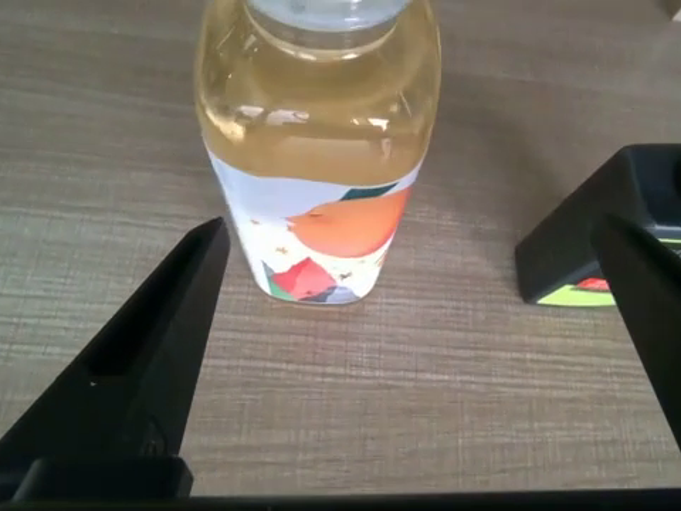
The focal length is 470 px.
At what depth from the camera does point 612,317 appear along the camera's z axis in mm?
244

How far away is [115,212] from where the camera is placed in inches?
9.91

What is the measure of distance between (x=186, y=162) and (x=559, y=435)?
9.50 inches

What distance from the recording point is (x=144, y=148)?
0.870ft

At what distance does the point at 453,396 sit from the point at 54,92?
0.275m

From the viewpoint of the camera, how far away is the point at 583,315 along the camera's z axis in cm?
24.4

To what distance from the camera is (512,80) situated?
0.299 meters

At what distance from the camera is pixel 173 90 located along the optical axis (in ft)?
0.916

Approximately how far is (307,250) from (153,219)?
114mm

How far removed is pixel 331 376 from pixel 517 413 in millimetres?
93

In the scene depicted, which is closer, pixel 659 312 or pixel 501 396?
pixel 659 312

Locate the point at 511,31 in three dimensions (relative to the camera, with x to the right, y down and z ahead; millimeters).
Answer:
(119, -156, 313)

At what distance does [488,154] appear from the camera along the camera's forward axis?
0.916 ft

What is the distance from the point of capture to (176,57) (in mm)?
287

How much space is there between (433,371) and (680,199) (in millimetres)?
130

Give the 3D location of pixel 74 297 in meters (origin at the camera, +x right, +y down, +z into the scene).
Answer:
(-0.129, 0.020, 0.235)

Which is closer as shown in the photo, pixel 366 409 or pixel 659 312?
pixel 659 312

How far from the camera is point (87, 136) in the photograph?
10.46 inches

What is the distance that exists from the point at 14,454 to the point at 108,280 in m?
0.185

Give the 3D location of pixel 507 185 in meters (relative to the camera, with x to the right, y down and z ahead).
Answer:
(0.101, -0.043, 0.273)

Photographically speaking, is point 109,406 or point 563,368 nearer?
point 109,406
